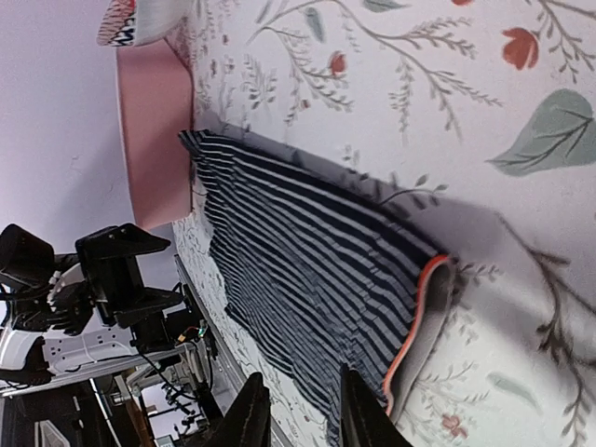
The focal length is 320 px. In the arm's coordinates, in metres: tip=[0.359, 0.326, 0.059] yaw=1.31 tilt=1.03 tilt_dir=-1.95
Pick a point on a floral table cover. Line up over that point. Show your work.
Floral table cover: at (452, 106)
Where the gripper would land: (388, 340)
Offset right in the picture ≈ 0.007 m
Offset up in the picture ≈ 0.084 m
Picture right, in the arm's axes = (cos(yaw), sin(yaw)) = (cos(1.31), sin(1.31)) = (0.258, 0.966)
Picture up, in the arm's axes = (-sin(yaw), cos(yaw)) = (-0.966, 0.258)
Move = offset right × picture right + offset up × picture up = 0.007 × (0.258, 0.966) + 0.084 × (-0.966, 0.258) = (-0.079, 0.028) m
New position = tip + move = (0.359, 0.326) + (-0.079, 0.028) = (0.280, 0.354) m
Distance to move = √((-0.079)² + 0.028²) = 0.084 m
Lined up before the move (within 0.02 m)? 0.084 ≥ 0.02, so no
